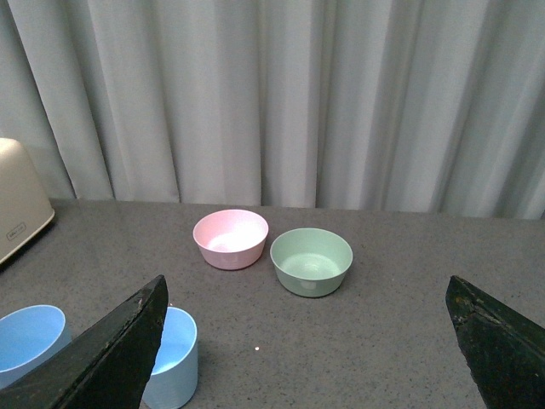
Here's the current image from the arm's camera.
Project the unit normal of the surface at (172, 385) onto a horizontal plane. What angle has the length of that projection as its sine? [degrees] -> 84
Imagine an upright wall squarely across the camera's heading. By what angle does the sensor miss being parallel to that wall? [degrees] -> 29
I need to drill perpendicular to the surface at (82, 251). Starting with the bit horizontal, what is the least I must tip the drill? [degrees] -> 90
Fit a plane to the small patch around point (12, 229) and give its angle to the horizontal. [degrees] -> 88
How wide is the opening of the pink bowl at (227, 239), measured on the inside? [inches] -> 4.5
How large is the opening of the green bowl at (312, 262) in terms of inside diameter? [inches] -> 4.4
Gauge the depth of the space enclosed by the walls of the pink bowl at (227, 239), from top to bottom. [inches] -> 1.8
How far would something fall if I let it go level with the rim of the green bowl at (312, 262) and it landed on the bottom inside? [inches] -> 1.7
